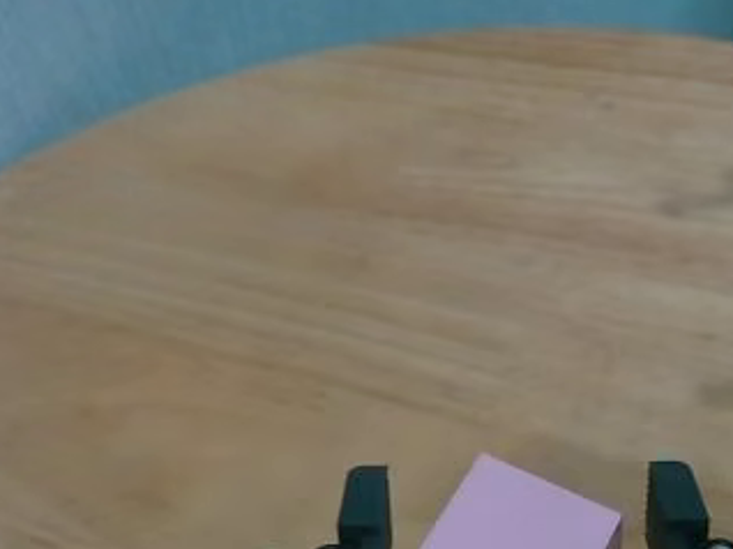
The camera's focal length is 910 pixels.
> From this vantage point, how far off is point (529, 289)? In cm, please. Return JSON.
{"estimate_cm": 32.3}
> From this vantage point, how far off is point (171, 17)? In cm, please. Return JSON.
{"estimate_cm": 47.8}
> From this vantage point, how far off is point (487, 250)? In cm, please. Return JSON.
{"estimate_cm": 34.0}
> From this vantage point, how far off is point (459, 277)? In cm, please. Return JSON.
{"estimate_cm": 33.3}
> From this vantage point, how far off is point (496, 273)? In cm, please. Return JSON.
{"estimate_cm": 33.1}
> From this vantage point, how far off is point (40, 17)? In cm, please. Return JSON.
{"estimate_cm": 42.5}
